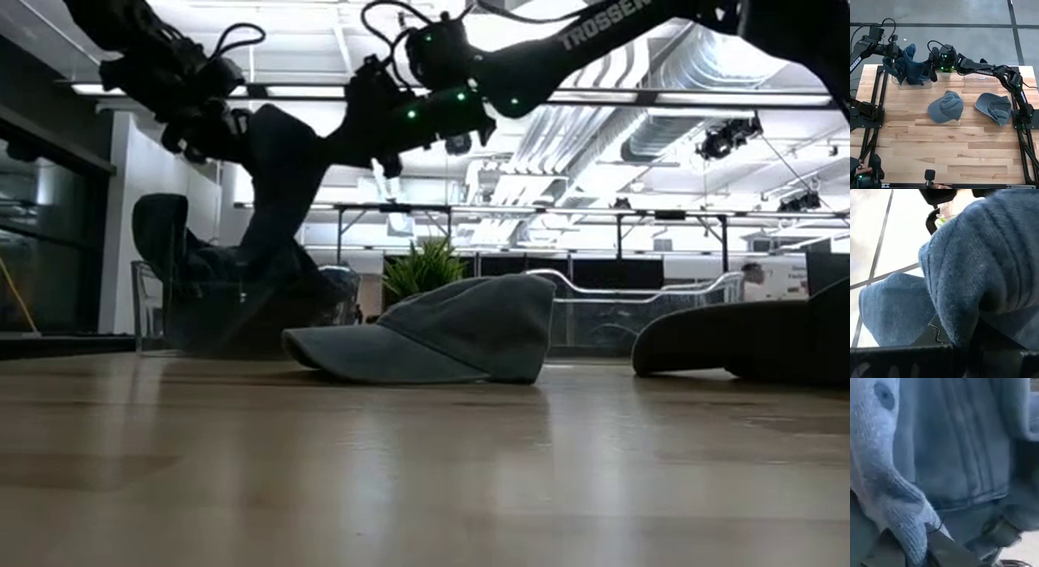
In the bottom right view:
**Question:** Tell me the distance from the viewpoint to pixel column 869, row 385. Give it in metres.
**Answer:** I'd say 0.096 metres.

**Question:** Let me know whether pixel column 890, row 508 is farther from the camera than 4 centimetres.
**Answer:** yes

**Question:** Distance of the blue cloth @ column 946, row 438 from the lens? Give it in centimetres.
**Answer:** It's 13.3 centimetres away.

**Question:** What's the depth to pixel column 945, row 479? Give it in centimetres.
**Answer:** It's about 13.5 centimetres away.

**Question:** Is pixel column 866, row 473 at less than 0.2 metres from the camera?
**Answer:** yes

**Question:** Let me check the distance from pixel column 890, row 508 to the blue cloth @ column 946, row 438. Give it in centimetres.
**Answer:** Around 5.2 centimetres.

